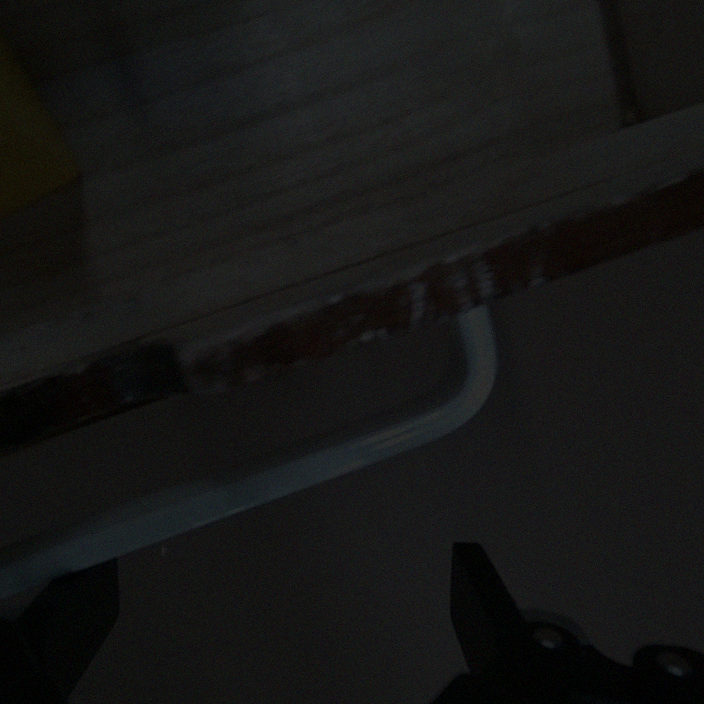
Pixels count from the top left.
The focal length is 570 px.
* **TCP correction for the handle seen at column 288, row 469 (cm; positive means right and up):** (0.3, 3.9)
